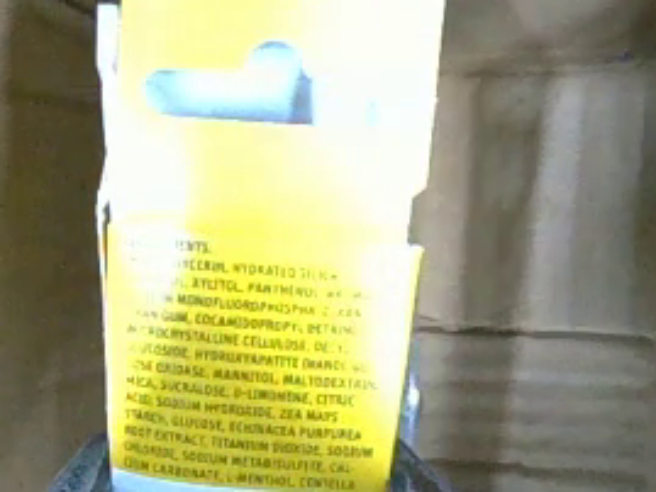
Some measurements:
I want to know how far the surface at (x=108, y=225) is from the camera.
Options: 11.5cm | 24.3cm
=> 11.5cm
Camera-to-surface at (x=254, y=15) range?
Options: 82.0cm | 10.8cm | 21.3cm | 41.8cm
=> 10.8cm
Measure the straight-line distance from the surface at (x=254, y=15) to the surface at (x=347, y=390).
Options: 2.9cm | 4.4cm | 6.6cm | 1.9cm
=> 4.4cm
distance camera the surface at (x=193, y=274)
Options: 11.1cm | 7.0cm
=> 11.1cm
